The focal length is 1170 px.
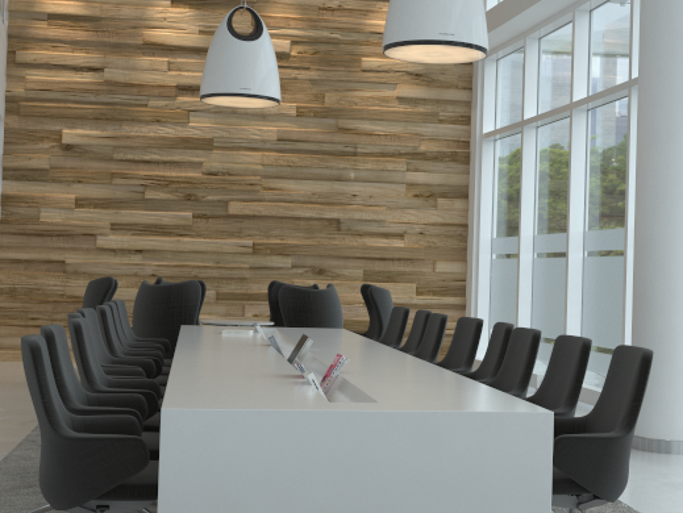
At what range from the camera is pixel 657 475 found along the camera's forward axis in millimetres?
7518

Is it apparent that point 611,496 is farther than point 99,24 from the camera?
No

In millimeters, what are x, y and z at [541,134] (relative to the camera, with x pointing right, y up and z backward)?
(2415, 1470, -13951)

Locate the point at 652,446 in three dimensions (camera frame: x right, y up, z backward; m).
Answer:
(2.30, -1.41, -8.54)

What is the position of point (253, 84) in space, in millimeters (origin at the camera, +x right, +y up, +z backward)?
(-925, 1813, -12396)

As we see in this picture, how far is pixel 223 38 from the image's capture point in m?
12.5

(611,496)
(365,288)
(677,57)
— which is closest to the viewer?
(611,496)

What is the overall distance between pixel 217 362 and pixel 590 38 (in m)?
7.48

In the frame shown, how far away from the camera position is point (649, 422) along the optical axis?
337 inches

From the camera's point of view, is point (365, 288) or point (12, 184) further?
point (12, 184)

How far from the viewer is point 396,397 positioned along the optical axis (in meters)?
4.90

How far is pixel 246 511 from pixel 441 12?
5721 millimetres

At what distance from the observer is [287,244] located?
15655 mm

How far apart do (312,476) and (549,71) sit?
10.2m

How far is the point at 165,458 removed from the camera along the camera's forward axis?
433 centimetres

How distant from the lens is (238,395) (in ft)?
16.0

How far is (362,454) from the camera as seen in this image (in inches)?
174

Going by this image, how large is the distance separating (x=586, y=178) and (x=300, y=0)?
5.23 metres

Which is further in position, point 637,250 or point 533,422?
point 637,250

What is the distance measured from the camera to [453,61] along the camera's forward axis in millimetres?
9847

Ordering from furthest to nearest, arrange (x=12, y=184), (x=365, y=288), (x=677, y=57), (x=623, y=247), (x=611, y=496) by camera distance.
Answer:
(x=12, y=184) → (x=365, y=288) → (x=623, y=247) → (x=677, y=57) → (x=611, y=496)

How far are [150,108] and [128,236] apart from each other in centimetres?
170

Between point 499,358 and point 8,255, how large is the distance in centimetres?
973
